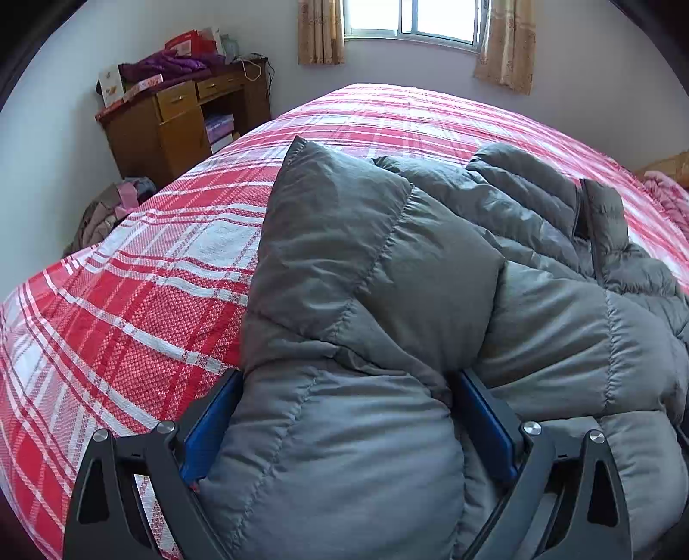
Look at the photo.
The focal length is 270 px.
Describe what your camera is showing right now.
A grey puffer jacket lies on a bed with a red-and-white plaid cover, with gripper fingers at the jacket, and a cluttered wooden desk and a curtained window in the background.

Tell me how far into the scene the red-and-white plaid bed seen at 129,302 sits, measured from the camera.
13.4 cm

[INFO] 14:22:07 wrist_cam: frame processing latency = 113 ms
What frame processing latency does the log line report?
The log reports a frame processing latency of 113 ms.

Distance between the wooden desk seen at 181,125 and the grey puffer jacket seen at 388,267 please
146.0 cm

So how far away from us is the wooden desk seen at 181,125 in this picture?
92.6 cm

What depth does the camera see the grey puffer jacket seen at 388,267 at?
8.3 cm

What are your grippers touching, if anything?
A grey puffer jacket.

